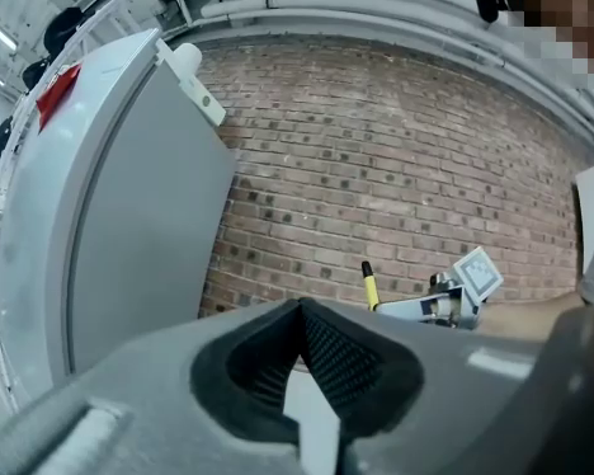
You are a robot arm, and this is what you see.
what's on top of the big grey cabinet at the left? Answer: a red, flat, pointed item
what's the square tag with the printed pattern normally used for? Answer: visual tracking by a camera
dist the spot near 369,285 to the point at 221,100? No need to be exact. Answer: 1.11 m
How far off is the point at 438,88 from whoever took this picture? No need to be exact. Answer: 0.71 m
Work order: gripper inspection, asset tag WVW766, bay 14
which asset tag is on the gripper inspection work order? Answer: The asset tag is WVW766.
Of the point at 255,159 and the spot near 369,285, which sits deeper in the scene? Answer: the point at 255,159
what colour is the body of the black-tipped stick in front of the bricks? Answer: yellow
